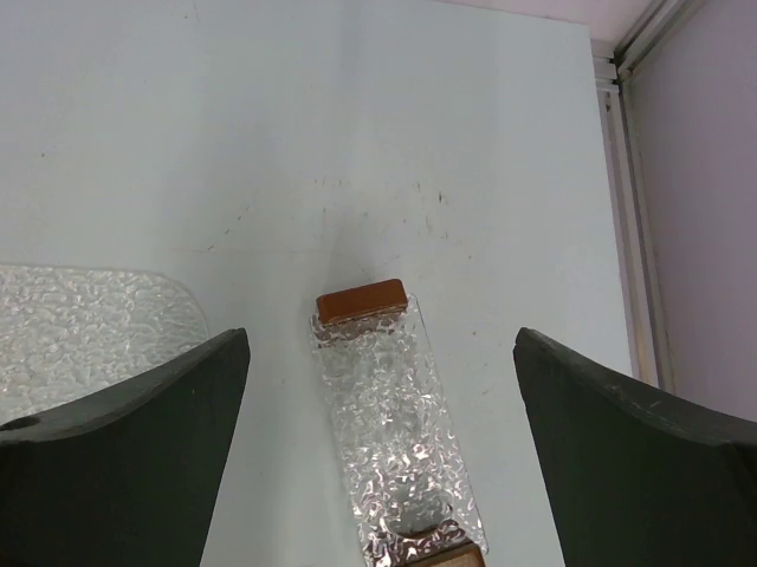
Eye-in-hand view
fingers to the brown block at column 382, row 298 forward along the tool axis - 4 in
